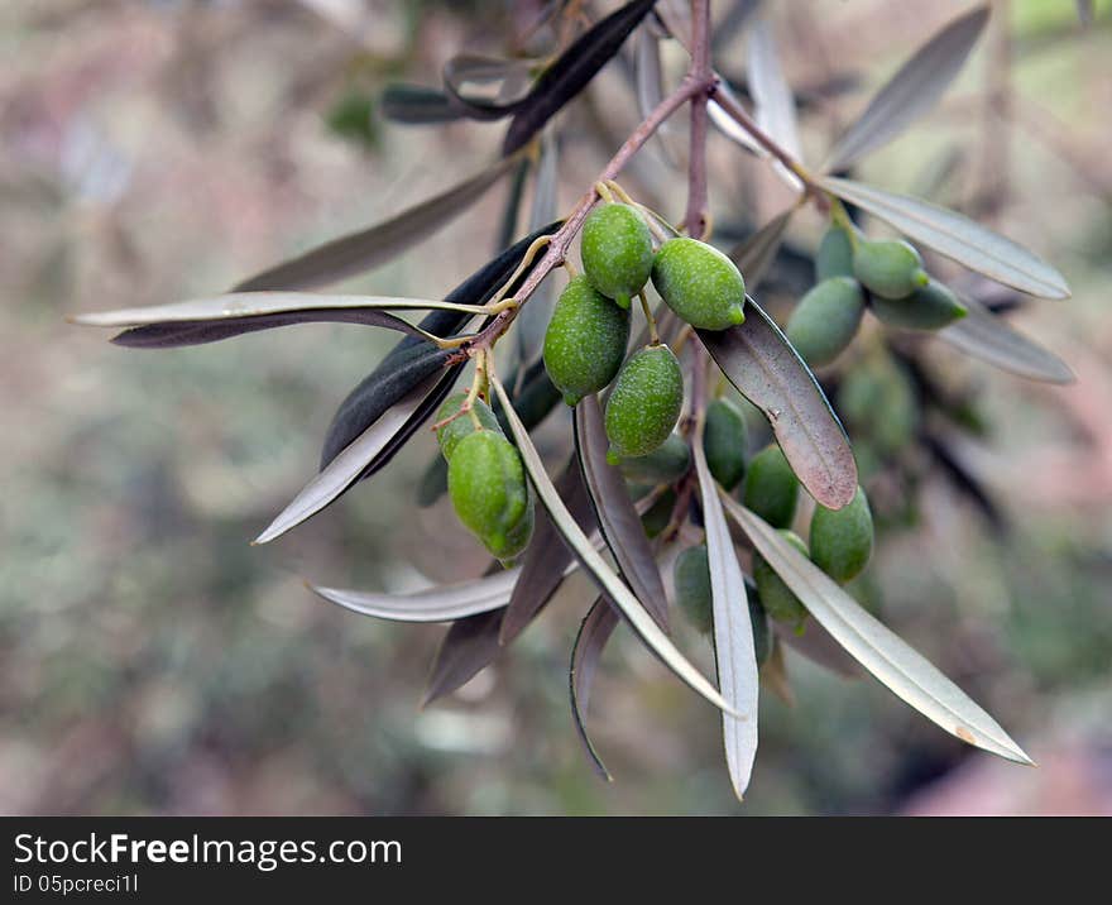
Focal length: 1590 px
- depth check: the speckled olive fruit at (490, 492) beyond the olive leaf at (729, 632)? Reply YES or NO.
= NO.
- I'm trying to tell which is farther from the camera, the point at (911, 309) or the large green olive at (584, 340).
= point at (911, 309)
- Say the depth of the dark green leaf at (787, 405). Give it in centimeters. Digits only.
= 26.1
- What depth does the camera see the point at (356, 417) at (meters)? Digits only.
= 0.267
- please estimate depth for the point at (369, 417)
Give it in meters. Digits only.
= 0.267
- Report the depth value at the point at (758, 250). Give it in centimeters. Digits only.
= 34.6
